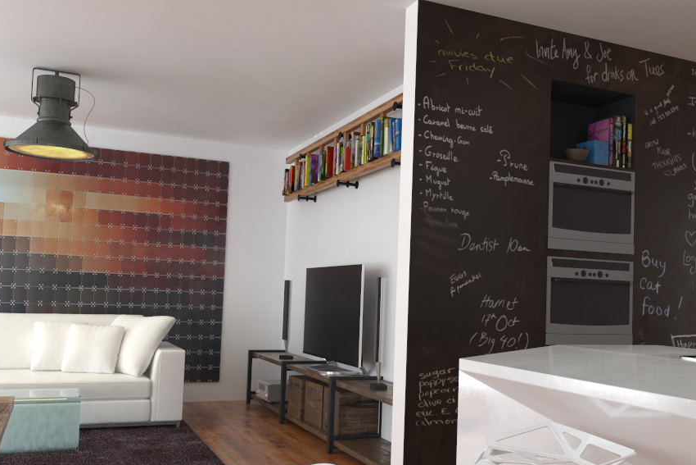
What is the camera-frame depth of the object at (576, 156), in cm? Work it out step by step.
Edge pixels: (564, 154), (588, 154)
Actual span across the view ≈ 12.8 cm
Span in pixels = 588 - 564 = 24 px
Focal length ≈ 730 px
Depth = focal length * actual span / span in pixels = 730 * 12.8 / 24 = 389.3 cm
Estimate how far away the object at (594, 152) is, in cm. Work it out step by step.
Edge pixels: (576, 146), (608, 146)
Actual span across the view ≈ 17.9 cm
Span in pixels = 608 - 576 = 32 px
Depth = focal length * actual span / span in pixels = 730 * 17.9 / 32 = 408.3 cm
